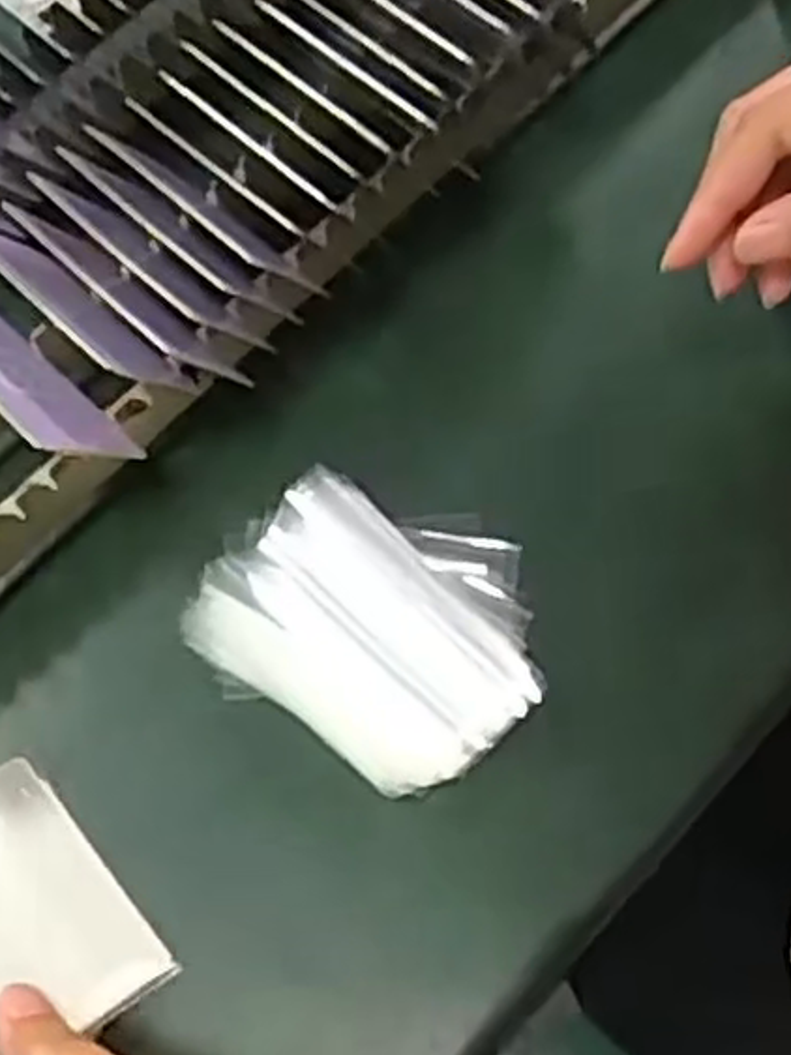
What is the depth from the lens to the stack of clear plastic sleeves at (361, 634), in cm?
40.8
